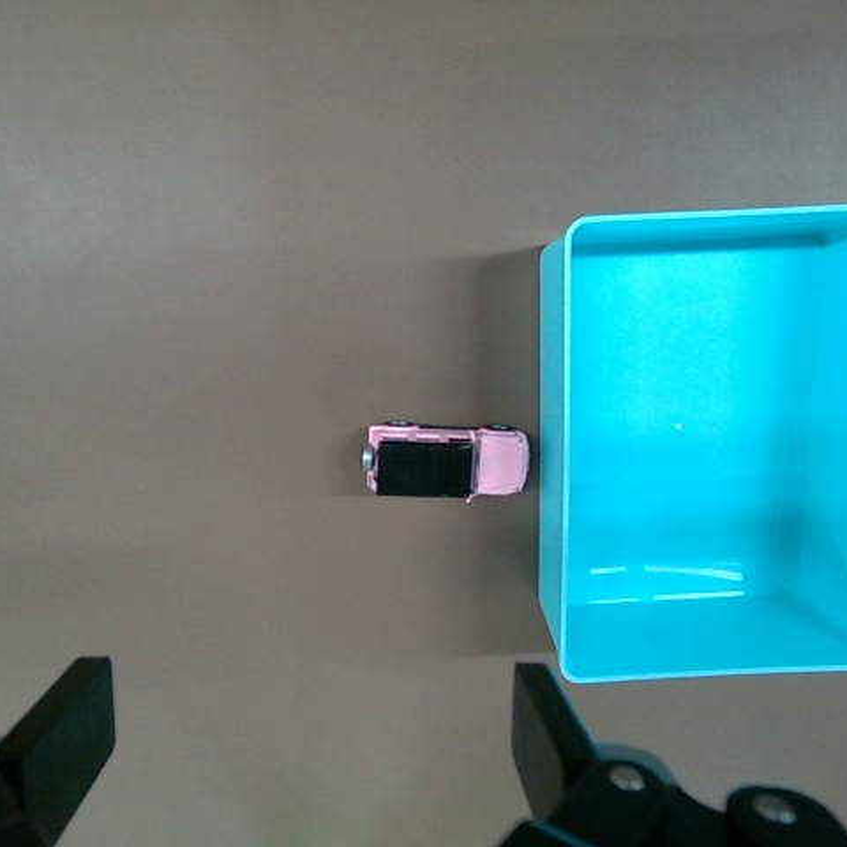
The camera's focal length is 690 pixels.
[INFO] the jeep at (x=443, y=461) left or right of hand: right
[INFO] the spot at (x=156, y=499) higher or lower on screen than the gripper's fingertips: higher
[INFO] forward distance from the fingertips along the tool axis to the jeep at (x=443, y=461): 320 millimetres
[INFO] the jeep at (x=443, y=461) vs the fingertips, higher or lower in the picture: higher
